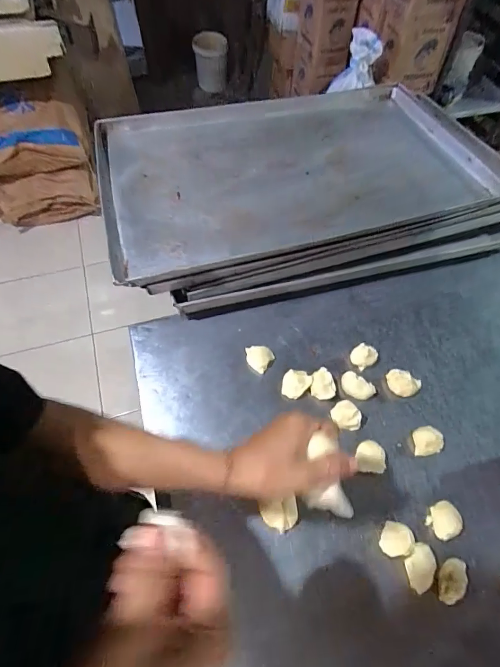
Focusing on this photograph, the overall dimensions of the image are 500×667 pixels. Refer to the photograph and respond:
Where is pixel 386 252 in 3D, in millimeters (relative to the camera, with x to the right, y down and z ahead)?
(262, -155, 712)

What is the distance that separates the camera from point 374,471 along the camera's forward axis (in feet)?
1.758

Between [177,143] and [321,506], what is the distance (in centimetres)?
74.5

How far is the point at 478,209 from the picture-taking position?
2.246 feet

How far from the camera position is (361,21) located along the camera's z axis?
69.24 inches

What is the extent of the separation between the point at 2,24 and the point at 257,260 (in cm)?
159.3

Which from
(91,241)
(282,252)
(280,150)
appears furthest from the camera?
(91,241)

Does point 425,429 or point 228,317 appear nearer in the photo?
point 425,429

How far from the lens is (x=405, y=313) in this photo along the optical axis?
676 mm

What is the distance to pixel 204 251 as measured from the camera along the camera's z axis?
0.655 meters

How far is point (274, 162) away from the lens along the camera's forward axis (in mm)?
787

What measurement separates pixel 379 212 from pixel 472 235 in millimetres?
259

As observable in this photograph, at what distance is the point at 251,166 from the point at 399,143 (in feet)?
1.018

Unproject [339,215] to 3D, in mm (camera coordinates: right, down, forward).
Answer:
(163, -214, 682)

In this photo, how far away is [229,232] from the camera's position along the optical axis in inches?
26.21

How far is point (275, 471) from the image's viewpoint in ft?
1.106

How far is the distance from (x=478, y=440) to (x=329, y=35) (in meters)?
2.019

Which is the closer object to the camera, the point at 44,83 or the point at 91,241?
the point at 44,83

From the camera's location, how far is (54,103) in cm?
172.8

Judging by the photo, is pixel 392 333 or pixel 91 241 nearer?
pixel 392 333

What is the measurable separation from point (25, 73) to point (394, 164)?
1640 mm

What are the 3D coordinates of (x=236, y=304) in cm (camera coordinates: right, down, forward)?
(-2.2, -5.0, 67.0)

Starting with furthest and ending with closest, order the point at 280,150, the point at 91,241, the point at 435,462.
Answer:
the point at 91,241 > the point at 280,150 > the point at 435,462
